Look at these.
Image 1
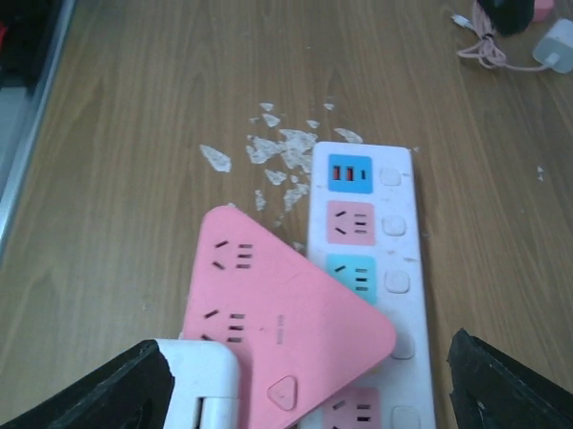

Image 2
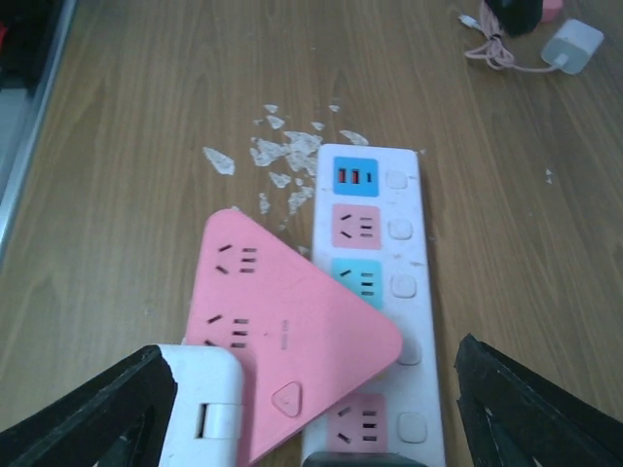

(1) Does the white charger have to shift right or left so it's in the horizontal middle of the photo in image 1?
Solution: left
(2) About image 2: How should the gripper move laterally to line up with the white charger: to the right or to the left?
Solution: right
